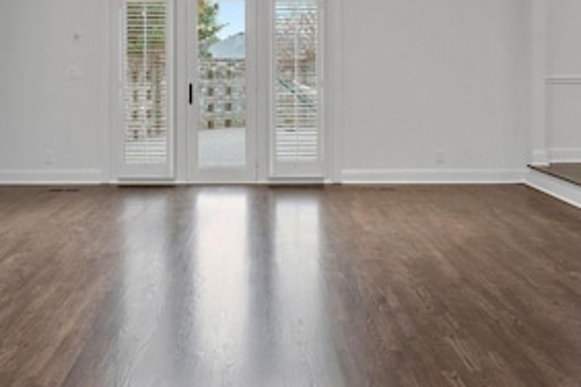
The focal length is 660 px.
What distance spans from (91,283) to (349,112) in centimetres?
372

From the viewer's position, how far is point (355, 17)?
21.4 ft

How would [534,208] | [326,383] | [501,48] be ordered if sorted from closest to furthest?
[326,383]
[534,208]
[501,48]

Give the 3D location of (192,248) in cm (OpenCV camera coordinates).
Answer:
(-64, 34, 434)

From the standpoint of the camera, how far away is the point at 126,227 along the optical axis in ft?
16.0

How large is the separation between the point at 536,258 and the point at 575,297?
0.72 meters

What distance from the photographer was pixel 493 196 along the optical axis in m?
6.20

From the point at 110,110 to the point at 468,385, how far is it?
4893 millimetres

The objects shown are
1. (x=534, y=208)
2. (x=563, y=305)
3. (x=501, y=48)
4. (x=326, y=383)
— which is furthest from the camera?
(x=501, y=48)

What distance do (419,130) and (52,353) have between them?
479cm

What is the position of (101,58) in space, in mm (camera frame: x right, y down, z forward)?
(-1891, -1355, 6407)

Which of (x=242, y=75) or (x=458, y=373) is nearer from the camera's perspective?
(x=458, y=373)

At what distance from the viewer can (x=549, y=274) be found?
388cm

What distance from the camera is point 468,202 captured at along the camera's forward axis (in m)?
5.91

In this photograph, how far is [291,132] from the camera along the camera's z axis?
666cm

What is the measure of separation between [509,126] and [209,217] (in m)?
3.38

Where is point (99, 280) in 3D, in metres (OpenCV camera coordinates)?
(-1.04, 0.46, 3.64)

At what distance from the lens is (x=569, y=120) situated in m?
6.84

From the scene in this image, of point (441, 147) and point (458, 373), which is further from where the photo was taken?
point (441, 147)

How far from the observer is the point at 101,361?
2654mm

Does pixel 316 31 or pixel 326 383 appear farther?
pixel 316 31

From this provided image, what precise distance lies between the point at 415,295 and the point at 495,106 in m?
3.87

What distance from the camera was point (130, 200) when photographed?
19.3 ft
